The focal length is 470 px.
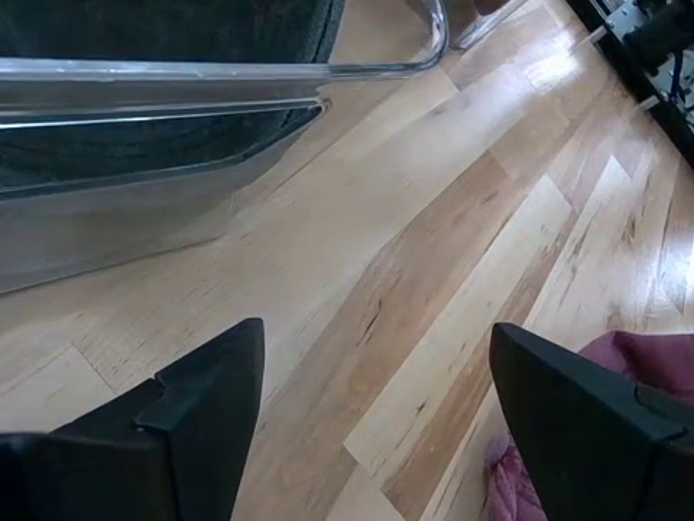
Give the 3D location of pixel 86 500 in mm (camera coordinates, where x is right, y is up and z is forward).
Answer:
(-24, -22, 43)

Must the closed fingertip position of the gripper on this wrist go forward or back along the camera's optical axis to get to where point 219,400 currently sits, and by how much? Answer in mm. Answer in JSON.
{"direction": "back", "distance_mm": 34}

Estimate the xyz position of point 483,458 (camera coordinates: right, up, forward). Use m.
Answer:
(0.061, -0.088, 0.207)

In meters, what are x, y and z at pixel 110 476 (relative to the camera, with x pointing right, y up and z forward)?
(-0.024, -0.022, 0.047)

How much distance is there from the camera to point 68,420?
0.425ft

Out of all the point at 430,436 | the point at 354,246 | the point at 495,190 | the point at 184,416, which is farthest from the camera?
the point at 495,190

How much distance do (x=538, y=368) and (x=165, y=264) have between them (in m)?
0.127

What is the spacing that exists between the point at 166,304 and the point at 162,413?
102mm

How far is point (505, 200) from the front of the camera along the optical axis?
0.305 meters

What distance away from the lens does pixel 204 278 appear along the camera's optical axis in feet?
0.556

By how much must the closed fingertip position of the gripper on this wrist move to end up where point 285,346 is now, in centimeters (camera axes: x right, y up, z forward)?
(-3.4, -1.2, 6.8)

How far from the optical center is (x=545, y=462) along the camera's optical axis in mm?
83

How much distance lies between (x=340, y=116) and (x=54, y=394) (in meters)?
0.181

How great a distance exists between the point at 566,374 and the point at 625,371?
206 mm

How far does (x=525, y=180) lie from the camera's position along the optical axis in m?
0.331

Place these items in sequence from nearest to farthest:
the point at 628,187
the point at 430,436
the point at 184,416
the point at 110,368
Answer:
the point at 184,416 < the point at 110,368 < the point at 430,436 < the point at 628,187

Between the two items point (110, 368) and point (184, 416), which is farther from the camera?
point (110, 368)

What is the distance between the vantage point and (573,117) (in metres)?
0.424

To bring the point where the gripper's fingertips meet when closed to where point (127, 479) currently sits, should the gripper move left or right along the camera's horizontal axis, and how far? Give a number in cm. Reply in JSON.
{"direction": "left", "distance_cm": 3.4}

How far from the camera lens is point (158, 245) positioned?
16.5 centimetres

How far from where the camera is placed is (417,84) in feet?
0.990

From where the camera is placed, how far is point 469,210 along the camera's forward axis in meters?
0.279

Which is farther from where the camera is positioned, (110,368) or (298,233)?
(298,233)

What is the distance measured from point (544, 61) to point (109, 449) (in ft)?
1.605

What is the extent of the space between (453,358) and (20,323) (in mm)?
172

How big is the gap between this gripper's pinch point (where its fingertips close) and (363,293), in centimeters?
10.0

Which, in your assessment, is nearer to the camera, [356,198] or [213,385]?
[213,385]
